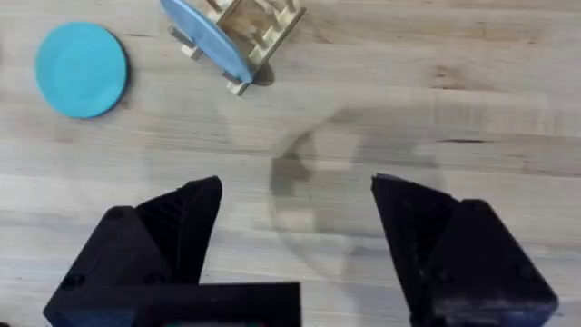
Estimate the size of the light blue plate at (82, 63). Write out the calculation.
Actual size ≈ 11.3 cm
Opposite edges: (81, 23), (81, 117)
Size in the image = 117 - 23 = 94 px
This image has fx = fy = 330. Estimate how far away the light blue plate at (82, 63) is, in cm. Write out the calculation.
Distance from the camera = focal length * actual size / size in the image = 330 * 11.3 / 94 = 39.7 cm
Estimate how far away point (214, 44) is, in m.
0.320
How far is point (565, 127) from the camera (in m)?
0.375
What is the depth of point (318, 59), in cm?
38.8
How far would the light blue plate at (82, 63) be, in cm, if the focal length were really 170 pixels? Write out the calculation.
Distance from the camera = focal length * actual size / size in the image = 170 * 11.3 / 94 = 20.4 cm
